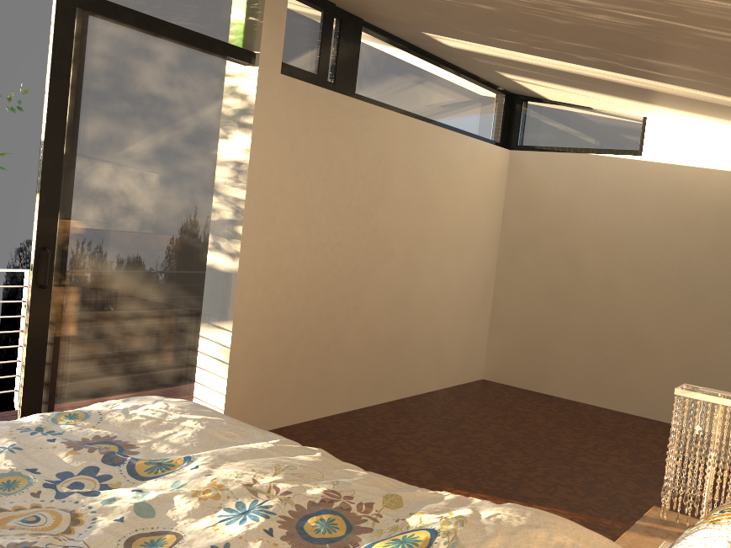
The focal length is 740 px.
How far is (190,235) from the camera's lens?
12.1 feet

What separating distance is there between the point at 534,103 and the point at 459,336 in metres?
2.07

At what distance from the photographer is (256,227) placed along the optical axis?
4.01m

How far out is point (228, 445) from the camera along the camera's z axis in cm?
214

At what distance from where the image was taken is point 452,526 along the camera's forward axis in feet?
4.84

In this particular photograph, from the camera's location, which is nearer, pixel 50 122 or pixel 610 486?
pixel 50 122

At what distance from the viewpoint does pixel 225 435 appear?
7.18ft

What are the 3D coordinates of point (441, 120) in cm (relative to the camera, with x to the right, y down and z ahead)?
(56, -114, 549)

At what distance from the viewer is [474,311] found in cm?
611

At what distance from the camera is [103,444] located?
2066mm

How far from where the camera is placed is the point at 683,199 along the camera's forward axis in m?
5.39

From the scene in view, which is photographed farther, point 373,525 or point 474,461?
point 474,461

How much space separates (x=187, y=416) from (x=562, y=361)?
4258mm

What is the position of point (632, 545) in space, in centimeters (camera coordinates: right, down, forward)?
(83, 85, 228)

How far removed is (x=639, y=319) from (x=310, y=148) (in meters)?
2.95

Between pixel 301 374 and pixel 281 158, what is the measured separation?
1.28 meters

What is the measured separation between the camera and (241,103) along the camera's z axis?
151 inches

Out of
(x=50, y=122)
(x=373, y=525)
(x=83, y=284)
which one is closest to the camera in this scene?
(x=373, y=525)

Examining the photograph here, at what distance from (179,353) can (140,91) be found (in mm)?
1270

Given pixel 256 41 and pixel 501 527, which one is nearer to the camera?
pixel 501 527

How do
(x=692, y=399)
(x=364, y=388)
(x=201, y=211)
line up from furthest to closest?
(x=364, y=388) > (x=201, y=211) > (x=692, y=399)

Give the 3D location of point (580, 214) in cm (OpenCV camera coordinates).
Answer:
(173, -48, 587)

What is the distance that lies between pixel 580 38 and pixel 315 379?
2.46 meters
